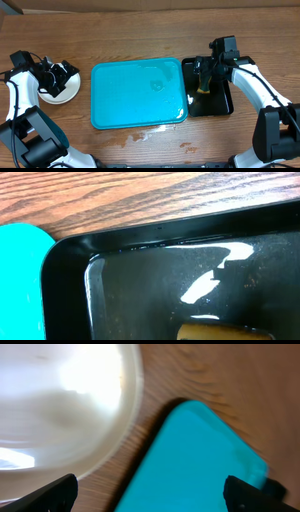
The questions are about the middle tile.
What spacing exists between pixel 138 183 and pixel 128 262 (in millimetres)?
59

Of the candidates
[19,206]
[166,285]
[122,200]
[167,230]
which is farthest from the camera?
[19,206]

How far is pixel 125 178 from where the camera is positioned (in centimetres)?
19.0

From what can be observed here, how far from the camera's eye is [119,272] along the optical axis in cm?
18.0

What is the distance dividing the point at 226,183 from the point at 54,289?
0.13m

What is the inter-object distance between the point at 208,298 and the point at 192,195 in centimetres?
7.1

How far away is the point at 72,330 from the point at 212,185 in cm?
13.7

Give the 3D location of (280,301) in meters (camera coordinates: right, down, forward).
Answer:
(0.080, 0.028, 0.144)

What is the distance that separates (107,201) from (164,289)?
0.08 metres

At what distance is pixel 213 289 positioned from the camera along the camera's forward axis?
15.8 cm

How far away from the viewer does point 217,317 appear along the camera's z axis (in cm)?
15.6

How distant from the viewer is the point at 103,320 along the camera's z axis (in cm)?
18.2

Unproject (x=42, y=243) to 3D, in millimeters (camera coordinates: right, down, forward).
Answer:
(-82, -9, 196)

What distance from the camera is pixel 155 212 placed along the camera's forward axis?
181 millimetres

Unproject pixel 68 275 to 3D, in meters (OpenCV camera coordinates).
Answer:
(-0.055, 0.014, 0.172)

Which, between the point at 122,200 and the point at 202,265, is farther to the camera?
the point at 122,200

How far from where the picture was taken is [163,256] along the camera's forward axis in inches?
6.71

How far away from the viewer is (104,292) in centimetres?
18.3

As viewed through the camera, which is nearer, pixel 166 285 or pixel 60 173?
pixel 166 285

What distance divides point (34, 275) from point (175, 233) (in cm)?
12.6

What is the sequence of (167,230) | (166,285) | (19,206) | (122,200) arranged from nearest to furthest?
(167,230)
(166,285)
(122,200)
(19,206)

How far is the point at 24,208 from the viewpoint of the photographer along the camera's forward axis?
0.719 ft

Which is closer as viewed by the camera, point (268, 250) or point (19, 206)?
point (268, 250)
